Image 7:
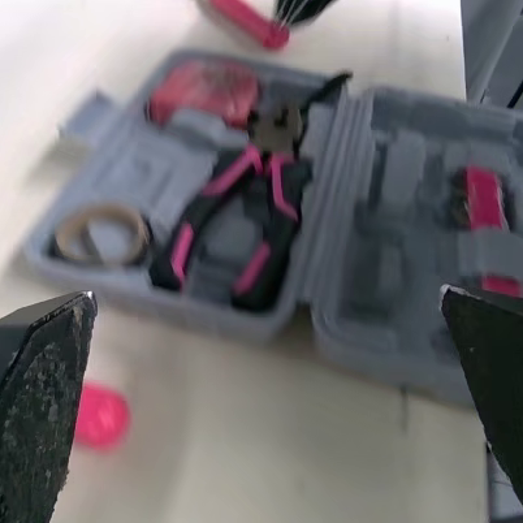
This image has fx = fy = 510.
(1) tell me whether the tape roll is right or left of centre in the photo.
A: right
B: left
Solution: B: left
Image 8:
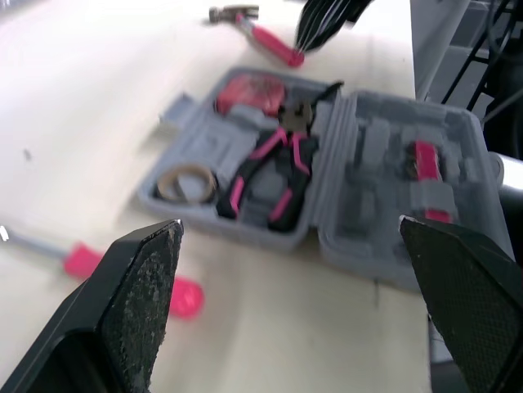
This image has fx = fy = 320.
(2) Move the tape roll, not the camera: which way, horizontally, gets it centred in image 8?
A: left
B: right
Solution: B: right
